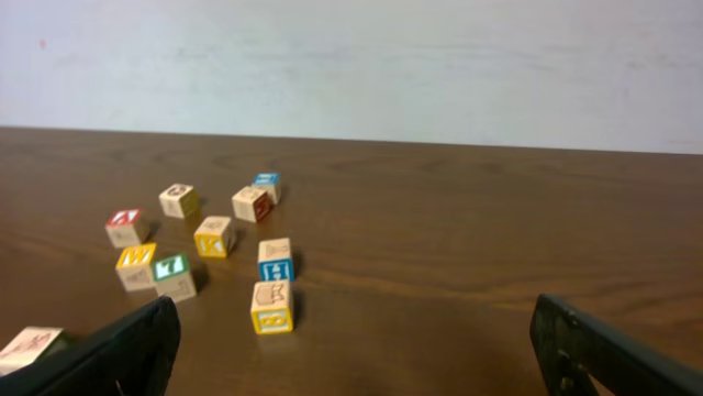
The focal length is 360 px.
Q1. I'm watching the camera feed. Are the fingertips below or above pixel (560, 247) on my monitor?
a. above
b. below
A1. b.

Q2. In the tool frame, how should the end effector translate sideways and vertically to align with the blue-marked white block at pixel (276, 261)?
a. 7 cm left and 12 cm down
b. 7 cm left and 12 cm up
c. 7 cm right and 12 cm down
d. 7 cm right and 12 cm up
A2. a.

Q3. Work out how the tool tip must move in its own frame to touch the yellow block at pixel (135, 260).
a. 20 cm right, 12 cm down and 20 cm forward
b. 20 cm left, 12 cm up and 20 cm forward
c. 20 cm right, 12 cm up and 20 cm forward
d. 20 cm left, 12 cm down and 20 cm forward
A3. d.

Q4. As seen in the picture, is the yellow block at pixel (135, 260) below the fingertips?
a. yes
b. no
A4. b.

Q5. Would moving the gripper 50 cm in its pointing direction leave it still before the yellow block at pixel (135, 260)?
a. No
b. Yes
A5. a.

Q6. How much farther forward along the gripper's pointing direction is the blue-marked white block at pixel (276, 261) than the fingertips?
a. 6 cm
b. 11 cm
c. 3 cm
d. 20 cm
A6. d.

